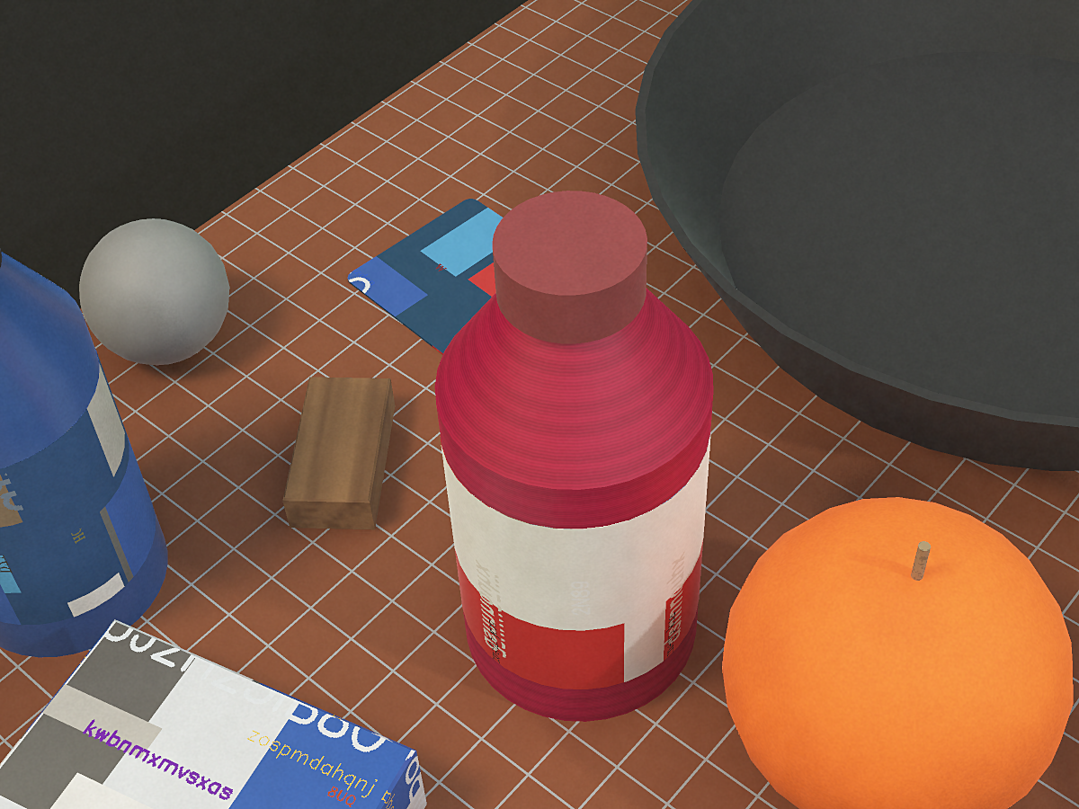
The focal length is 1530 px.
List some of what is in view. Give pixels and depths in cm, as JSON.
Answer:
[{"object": "ball", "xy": [154, 291], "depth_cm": 42.7}, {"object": "block", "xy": [340, 454], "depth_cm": 41.5}]

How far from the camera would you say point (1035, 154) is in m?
0.502

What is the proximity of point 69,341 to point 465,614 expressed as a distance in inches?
4.48

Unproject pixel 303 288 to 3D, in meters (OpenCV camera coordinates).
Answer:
(-0.074, -0.036, 0.478)

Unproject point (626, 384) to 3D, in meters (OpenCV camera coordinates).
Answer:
(0.017, -0.004, 0.301)

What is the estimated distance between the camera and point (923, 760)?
0.304m

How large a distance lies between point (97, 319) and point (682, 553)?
0.192 meters

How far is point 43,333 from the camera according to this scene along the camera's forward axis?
13.14 inches

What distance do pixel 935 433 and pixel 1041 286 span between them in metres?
0.083

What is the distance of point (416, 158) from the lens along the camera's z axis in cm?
51.9

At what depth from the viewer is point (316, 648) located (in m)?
0.389

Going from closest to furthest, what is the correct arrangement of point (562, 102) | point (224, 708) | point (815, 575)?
1. point (815, 575)
2. point (224, 708)
3. point (562, 102)

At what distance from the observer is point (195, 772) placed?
0.337m

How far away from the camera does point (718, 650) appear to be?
0.384 metres

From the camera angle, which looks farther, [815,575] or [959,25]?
[959,25]

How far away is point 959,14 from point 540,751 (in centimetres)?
31.5

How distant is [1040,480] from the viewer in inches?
16.40

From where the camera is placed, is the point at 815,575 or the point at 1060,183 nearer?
the point at 815,575
